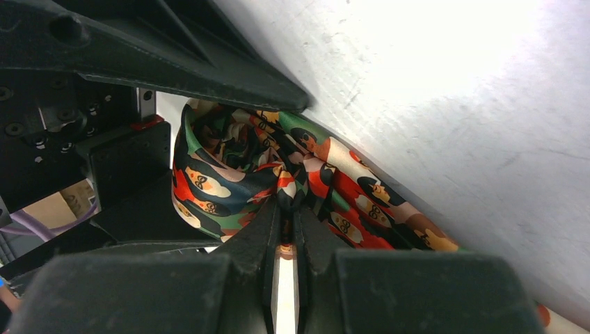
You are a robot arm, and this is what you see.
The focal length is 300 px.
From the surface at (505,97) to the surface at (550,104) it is 0.4 inches.
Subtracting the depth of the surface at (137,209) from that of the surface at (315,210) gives -1.7 inches.
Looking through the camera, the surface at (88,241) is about 6.0 inches away.
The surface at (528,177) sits 3.3 inches from the camera.
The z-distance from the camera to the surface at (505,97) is 3.1 inches.
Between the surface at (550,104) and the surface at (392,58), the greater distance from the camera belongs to the surface at (392,58).
